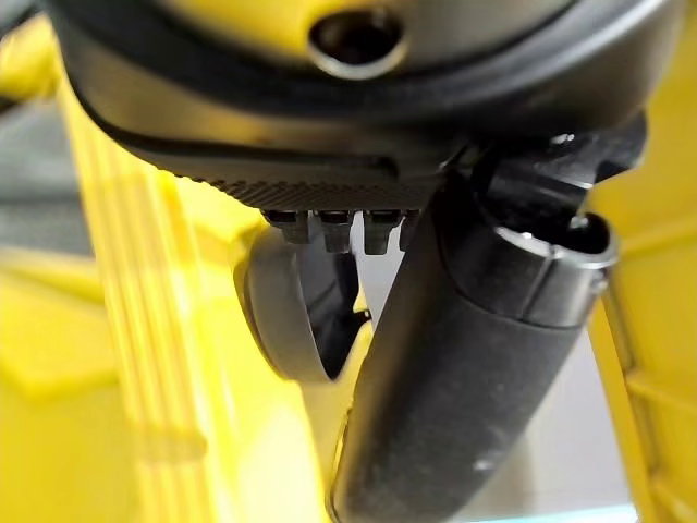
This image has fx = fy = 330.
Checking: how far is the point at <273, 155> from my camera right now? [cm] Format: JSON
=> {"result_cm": 5.4}
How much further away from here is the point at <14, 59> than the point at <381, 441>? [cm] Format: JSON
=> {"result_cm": 13.1}
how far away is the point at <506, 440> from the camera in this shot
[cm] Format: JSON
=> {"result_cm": 7.3}
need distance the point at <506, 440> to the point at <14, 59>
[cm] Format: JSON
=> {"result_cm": 35.0}
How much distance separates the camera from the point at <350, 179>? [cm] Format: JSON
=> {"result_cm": 6.2}
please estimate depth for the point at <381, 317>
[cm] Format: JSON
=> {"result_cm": 8.0}
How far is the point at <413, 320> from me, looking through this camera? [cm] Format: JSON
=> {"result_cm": 6.7}
